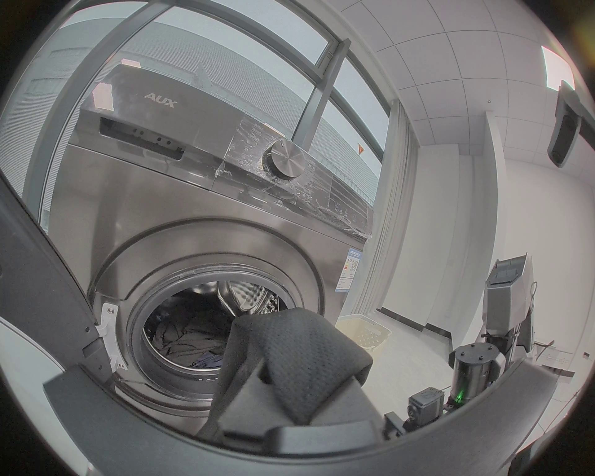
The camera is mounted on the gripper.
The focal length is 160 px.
Q1. Not the pixel distance, the real one: how far is pixel (413, 178) from pixel (374, 108)?
A. 0.65 metres B. 0.34 metres C. 2.36 metres D. 1.24 metres
A1. D

Q2. Which of these is closer to the viewer: pixel (374, 108) or pixel (413, 178)?
A. pixel (374, 108) B. pixel (413, 178)
A2. A

Q3. What's the camera's distance to pixel (372, 135)?
A. 0.95 metres B. 2.54 metres C. 0.58 metres D. 1.55 metres
A3. D

Q4. which one is more distant pixel (184, 180) or pixel (396, 211)
A. pixel (396, 211) B. pixel (184, 180)
A4. A

Q5. I'd like the distance from the camera to pixel (433, 242).
A. 5.37 metres B. 1.07 metres C. 1.83 metres D. 3.14 metres
A5. C

Q6. Depth estimate for pixel (209, 167), please.
A. 0.17 metres B. 0.34 metres
A6. A

Q7. Pixel (396, 211) and pixel (209, 167): distance?
A. 2.08 metres B. 4.33 metres
A7. A

